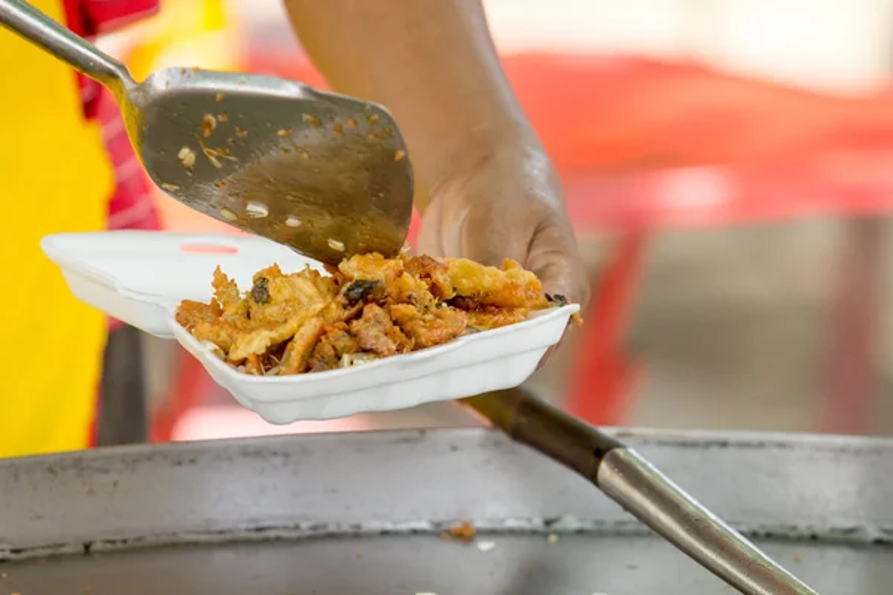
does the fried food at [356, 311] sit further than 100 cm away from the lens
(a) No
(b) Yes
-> a
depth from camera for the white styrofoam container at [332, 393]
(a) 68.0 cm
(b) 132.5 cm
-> a
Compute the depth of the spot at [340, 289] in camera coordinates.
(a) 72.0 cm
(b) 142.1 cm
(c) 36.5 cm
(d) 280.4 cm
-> a
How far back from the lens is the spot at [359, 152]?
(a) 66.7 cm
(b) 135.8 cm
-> a
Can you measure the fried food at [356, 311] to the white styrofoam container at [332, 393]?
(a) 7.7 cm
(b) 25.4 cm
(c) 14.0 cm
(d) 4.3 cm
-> d
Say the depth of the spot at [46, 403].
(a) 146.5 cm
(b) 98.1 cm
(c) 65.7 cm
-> b
